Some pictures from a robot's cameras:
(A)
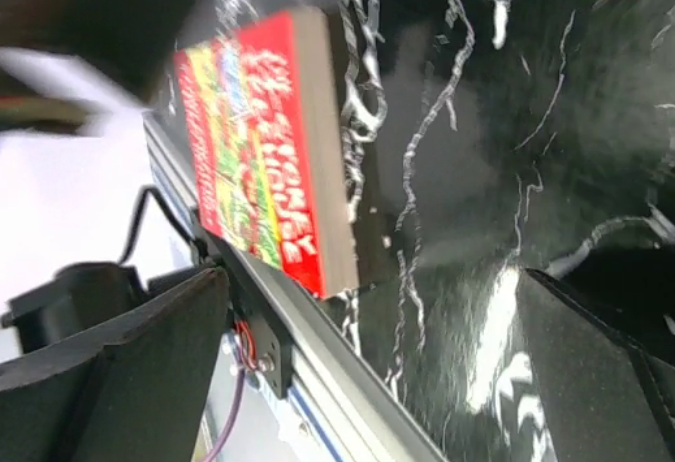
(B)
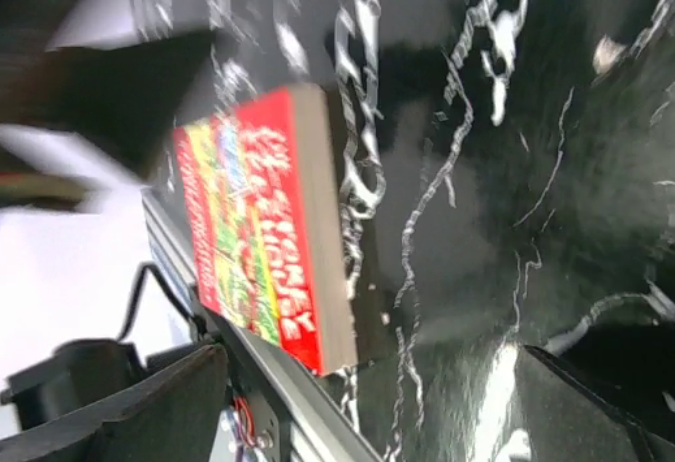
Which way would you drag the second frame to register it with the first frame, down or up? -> Up.
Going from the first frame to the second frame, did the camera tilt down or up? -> Up.
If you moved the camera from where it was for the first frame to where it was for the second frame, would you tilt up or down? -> Up.
